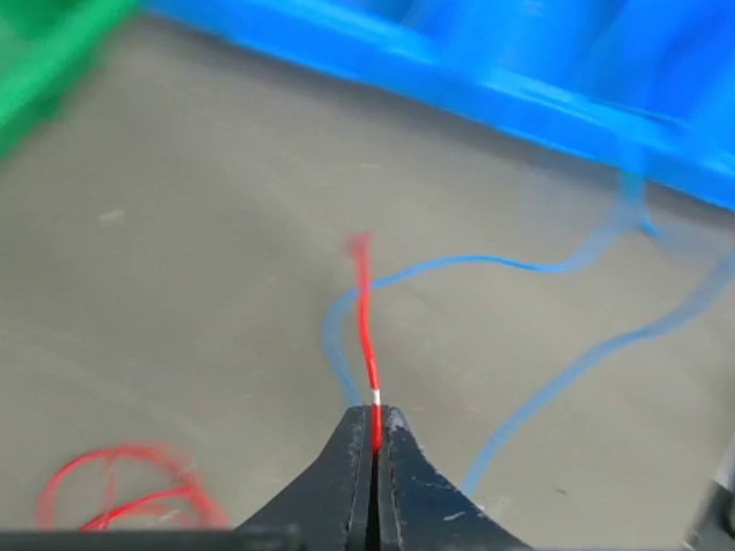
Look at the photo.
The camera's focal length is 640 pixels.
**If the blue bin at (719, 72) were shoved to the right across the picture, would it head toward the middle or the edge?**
the edge

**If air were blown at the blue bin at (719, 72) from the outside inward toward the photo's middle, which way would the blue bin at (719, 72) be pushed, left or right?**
left

